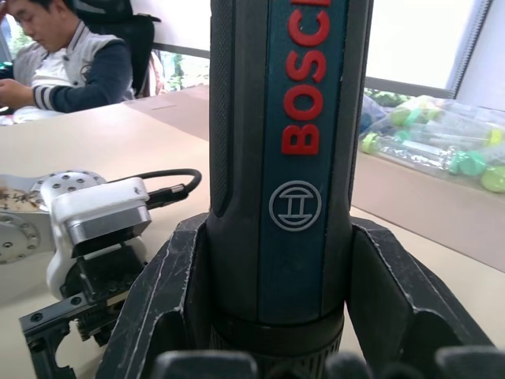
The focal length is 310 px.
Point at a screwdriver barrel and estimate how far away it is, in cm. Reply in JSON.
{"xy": [288, 143], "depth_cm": 6.4}
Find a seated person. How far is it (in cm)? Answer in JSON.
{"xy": [59, 62], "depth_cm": 117.1}
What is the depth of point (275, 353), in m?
0.076
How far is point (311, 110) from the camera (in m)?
0.063
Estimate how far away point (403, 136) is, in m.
0.484
